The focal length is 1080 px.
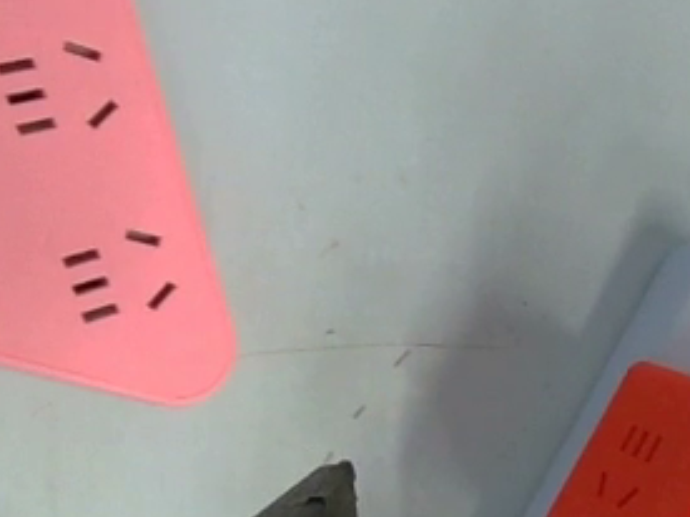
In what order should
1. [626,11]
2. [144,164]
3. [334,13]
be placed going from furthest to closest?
[626,11]
[334,13]
[144,164]

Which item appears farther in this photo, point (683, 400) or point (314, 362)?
point (314, 362)

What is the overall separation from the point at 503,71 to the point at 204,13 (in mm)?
83

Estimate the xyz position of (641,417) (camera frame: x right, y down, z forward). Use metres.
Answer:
(0.079, 0.043, 0.280)

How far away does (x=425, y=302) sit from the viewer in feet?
1.022

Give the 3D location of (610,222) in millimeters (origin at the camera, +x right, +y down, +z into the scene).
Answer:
(82, -11, 327)

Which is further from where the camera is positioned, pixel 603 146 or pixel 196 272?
pixel 603 146

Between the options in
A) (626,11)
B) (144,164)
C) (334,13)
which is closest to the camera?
(144,164)

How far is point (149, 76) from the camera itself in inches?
10.22

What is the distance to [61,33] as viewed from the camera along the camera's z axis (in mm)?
251

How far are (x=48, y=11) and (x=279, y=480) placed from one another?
0.133m

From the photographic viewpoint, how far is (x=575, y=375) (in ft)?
1.072

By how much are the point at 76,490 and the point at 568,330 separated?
145 mm

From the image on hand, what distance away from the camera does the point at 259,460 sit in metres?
0.302

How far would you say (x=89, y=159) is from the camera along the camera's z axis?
253 millimetres

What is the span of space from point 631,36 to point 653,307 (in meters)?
0.082

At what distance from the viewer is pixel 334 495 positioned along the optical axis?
13.2 centimetres

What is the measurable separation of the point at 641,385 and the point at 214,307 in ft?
0.377

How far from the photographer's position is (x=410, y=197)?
0.308 m

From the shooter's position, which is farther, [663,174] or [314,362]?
[663,174]

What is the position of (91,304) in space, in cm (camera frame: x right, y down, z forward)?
(-5.4, 1.1, 25.4)

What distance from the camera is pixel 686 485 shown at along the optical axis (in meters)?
0.250

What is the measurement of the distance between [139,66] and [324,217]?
67 mm
